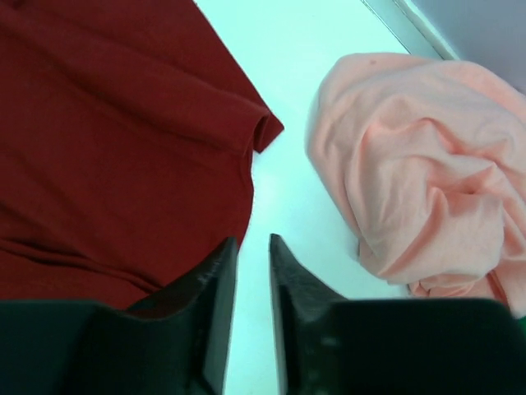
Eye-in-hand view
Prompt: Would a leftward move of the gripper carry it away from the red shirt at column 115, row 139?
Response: no

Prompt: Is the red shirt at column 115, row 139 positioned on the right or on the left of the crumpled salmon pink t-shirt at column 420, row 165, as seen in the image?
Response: left

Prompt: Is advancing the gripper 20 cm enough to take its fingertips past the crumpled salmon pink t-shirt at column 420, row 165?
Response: yes

